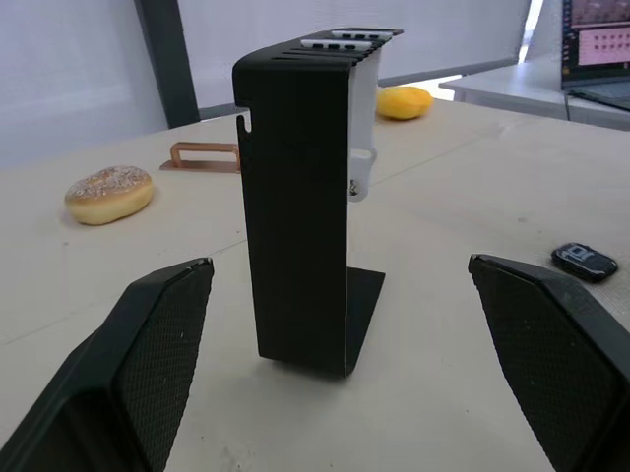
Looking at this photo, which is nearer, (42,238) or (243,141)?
(243,141)

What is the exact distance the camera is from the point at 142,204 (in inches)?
16.17

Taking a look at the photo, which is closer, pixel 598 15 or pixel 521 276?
pixel 521 276

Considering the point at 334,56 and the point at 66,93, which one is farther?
the point at 66,93

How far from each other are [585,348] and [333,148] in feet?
0.341

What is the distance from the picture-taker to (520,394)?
8.1 cm

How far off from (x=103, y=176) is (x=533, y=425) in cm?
43.6

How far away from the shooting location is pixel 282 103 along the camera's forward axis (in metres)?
0.141

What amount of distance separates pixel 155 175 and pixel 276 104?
1.322ft

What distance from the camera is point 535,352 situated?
0.075 m

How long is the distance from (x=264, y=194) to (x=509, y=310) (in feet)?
0.344

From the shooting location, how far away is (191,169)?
0.499 meters

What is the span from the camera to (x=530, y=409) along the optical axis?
0.255 ft

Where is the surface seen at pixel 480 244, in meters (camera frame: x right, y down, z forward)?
(0.144, 0.008, 0.336)

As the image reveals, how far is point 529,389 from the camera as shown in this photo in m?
0.078

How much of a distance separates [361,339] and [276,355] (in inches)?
2.39

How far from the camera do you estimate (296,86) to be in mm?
137

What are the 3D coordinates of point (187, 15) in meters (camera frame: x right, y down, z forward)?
(-0.266, -0.461, 0.807)

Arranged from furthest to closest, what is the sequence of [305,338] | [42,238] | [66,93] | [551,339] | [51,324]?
[66,93] > [42,238] > [51,324] > [305,338] > [551,339]

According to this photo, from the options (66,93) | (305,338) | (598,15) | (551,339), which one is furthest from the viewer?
(598,15)

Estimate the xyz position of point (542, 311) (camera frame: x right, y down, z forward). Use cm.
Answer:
(4.3, 1.4, 7.2)

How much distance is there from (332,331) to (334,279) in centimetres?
3.2

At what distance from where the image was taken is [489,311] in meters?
0.094
